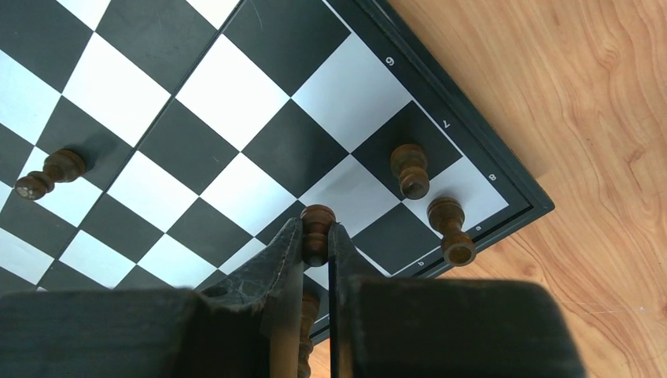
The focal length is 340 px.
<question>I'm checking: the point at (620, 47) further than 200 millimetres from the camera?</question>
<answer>No.</answer>
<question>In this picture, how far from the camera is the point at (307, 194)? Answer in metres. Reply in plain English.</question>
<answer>From where the picture was taken, the point at (307, 194) is about 0.165 metres away.</answer>
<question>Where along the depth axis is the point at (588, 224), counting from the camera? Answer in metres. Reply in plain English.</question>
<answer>In camera coordinates, the point at (588, 224) has a depth of 0.185 metres.</answer>
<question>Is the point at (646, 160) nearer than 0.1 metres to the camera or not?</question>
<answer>No.</answer>
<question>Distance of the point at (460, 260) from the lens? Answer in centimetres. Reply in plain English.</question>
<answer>From where the picture was taken, the point at (460, 260) is about 14.1 centimetres away.</answer>
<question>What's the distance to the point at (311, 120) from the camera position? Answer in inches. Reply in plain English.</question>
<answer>The camera sees the point at (311, 120) at a depth of 5.7 inches.</answer>
